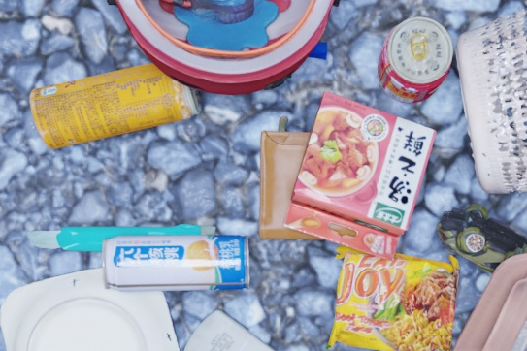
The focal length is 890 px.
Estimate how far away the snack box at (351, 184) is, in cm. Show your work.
Edge pixels: (382, 111), (340, 244)
Physical size across the view ≈ 13.2 cm
Size in pixels = √((382 - 340)² + (244 - 111)²) = 139 px
Depth = focal length · physical size / size in pixels = 890 · 13.2 / 139 = 84.5 cm
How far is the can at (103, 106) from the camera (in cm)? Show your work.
Edge pixels: (34, 122), (189, 87)
Physical size across the view ≈ 15.0 cm
Size in pixels = √((189 - 34)² + (122 - 87)²) = 159 px
Depth = focal length · physical size / size in pixels = 890 · 15.0 / 159 = 84.0 cm
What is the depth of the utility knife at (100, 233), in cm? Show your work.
Edge pixels: (26, 237), (214, 233)
Physical size across the view ≈ 18.3 cm
Size in pixels = √((214 - 26)² + (237 - 233)²) = 188 px
Depth = focal length · physical size / size in pixels = 890 · 18.3 / 188 = 86.6 cm
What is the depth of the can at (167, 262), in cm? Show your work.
Edge pixels: (103, 262), (249, 262)
Physical size across the view ≈ 13.9 cm
Size in pixels = 249 - 103 = 146 px
Depth = focal length · physical size / size in pixels = 890 · 13.9 / 146 = 84.7 cm
